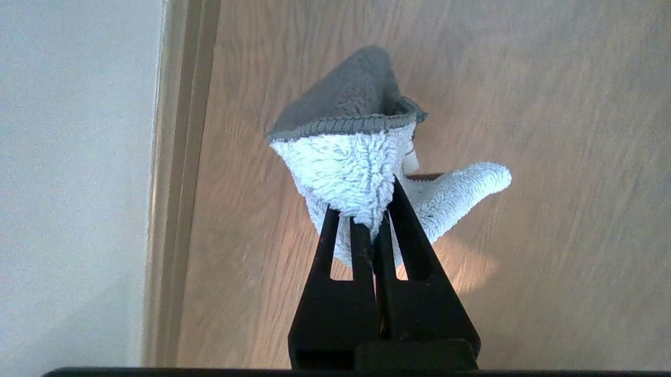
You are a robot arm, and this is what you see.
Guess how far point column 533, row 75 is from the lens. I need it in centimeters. About 34.1cm
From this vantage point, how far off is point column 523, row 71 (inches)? About 13.4in
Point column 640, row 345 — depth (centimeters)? About 43.1cm
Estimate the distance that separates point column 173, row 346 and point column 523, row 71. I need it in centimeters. About 64.4cm
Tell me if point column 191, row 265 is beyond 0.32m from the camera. Yes
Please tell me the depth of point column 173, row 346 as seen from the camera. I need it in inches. About 22.7in
